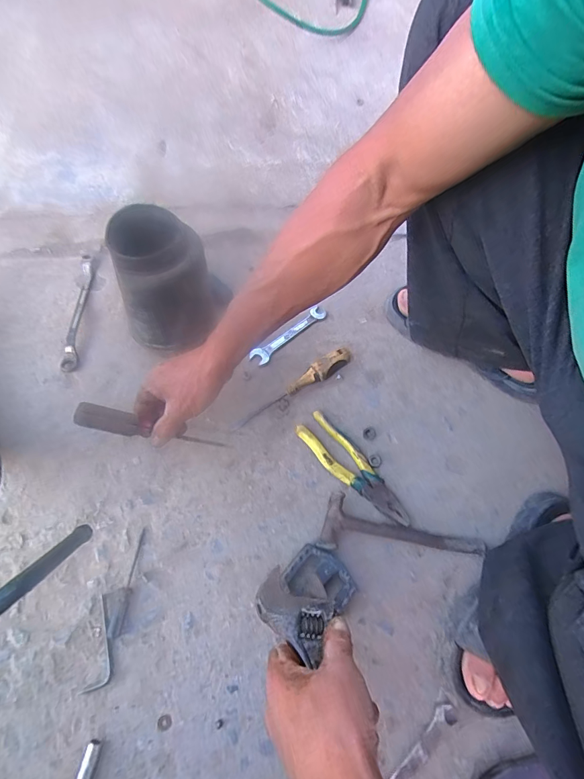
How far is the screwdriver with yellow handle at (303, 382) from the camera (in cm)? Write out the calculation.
Edge pixels: (237, 426), (350, 351)
Real size across the view ≈ 20.7 cm
Size in pixels = √((350 − 237)² + (426 − 351)²) = 136 px
Focal length ≈ 390 px
Depth = focal length × real size ÷ size in pixels = 390 × 20.7 ÷ 136 = 59.4 cm
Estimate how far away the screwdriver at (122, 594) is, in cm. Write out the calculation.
Edge pixels: (140, 532), (112, 644)
Real size across the view ≈ 14.6 cm
Size in pixels = √((140 − 112)² + (644 − 532)²) = 115 px
Depth = focal length × real size ÷ size in pixels = 390 × 14.6 ÷ 115 = 49.5 cm
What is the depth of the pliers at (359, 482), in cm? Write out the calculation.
Edge pixels: (303, 425), (405, 526)
Real size across the view ≈ 20.5 cm
Size in pixels = √((405 − 303)² + (526 − 425)²) = 144 px
Depth = focal length × real size ÷ size in pixels = 390 × 20.5 ÷ 144 = 55.5 cm
